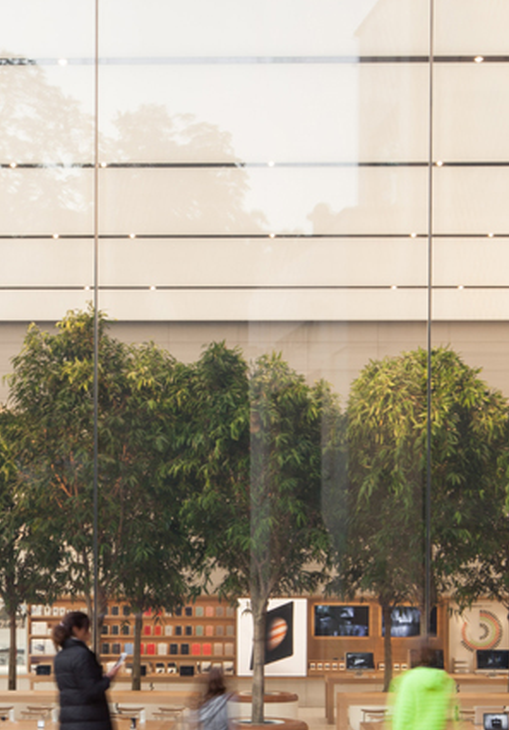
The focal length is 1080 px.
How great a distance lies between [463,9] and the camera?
1011cm

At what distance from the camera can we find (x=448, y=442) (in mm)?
9799

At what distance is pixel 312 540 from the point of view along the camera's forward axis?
9.52 meters

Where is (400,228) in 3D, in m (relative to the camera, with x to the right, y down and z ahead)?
(1.32, -1.24, 9.77)

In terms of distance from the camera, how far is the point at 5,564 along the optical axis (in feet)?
31.2

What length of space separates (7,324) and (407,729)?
15.9ft

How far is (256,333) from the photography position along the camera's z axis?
31.4 ft

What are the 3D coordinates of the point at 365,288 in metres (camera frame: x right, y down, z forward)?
(1.00, -0.68, 9.63)

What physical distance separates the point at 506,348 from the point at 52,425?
4217 millimetres

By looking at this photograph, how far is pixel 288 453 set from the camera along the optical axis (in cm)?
955

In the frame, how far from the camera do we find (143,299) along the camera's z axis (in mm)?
9628

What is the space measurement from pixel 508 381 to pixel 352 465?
1719 millimetres

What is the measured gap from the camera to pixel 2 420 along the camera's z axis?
31.6ft

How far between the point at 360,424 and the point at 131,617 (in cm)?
264

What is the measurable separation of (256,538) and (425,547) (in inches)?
60.7

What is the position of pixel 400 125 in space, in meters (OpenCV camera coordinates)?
(1.33, -2.18, 9.85)

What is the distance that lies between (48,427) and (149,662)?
2.25m

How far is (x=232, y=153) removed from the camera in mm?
9682
